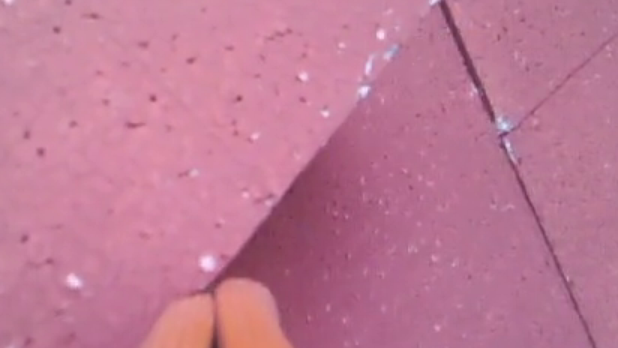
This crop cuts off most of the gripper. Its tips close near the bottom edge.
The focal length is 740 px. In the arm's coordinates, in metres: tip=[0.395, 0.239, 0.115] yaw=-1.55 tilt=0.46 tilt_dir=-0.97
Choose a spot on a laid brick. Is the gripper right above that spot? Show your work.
Laid brick: pixel (417, 261)
Spot straight below the gripper: (94, 225)
Offset right in the picture ≈ 0.110 m
Offset up in the picture ≈ -0.021 m
Picture right, in the arm's axes = (cos(yaw), sin(yaw)) = (cos(-1.55), sin(-1.55)) = (0.021, -1.000)
Picture up, in the arm's axes = (-sin(yaw), cos(yaw)) = (1.000, 0.021)
Move = offset right · picture right + offset up · picture up = 0.110 · (0.021, -1.000) + (-0.021) · (1.000, 0.021) = (-0.019, -0.110) m
Goal = tip + move = (0.395, 0.239) + (-0.019, -0.110) = (0.376, 0.129) m
Distance to move = √((-0.019)² + (-0.110)²) = 0.112 m
Lined up (within 0.02 m)? 0.112 ≥ 0.02, so no
